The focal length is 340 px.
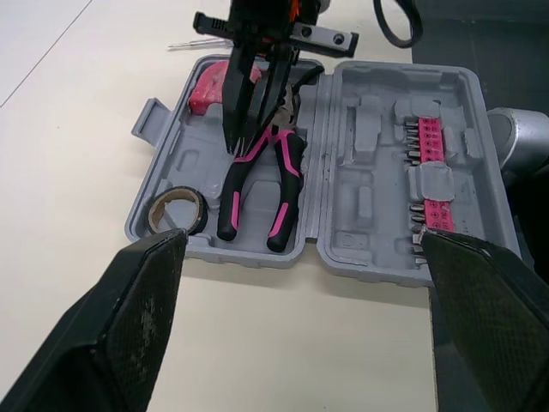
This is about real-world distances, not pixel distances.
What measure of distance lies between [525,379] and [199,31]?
0.810 ft

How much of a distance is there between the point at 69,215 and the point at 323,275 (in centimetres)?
19.3

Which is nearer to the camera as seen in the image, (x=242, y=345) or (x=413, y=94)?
(x=242, y=345)

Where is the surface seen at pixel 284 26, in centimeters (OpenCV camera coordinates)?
(0.6, -10.8, 19.9)

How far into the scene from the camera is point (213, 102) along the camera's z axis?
28.9 cm

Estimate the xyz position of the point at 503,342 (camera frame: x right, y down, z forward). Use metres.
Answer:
(0.045, 0.027, 0.065)

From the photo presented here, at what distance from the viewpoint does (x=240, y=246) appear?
22.4cm

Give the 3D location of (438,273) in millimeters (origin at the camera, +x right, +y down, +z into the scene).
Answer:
(45, 18, 92)

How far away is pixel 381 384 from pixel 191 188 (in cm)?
17.2

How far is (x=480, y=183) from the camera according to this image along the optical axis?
0.23m

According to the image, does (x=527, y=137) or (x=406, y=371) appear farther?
(x=527, y=137)

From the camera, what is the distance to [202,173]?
257 mm

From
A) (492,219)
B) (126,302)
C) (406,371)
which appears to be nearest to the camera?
(126,302)

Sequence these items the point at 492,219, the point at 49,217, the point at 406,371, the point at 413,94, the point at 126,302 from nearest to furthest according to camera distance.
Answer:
1. the point at 126,302
2. the point at 406,371
3. the point at 492,219
4. the point at 49,217
5. the point at 413,94

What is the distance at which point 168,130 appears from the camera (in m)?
0.27

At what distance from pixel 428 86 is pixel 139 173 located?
0.26 m

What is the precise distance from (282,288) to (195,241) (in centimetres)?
6.5

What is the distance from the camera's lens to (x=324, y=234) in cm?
21.2

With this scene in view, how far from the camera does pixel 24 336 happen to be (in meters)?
0.21

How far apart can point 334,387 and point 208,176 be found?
163 millimetres

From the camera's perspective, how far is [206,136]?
27.6 cm

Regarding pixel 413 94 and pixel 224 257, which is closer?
pixel 224 257

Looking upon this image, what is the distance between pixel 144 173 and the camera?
0.883ft
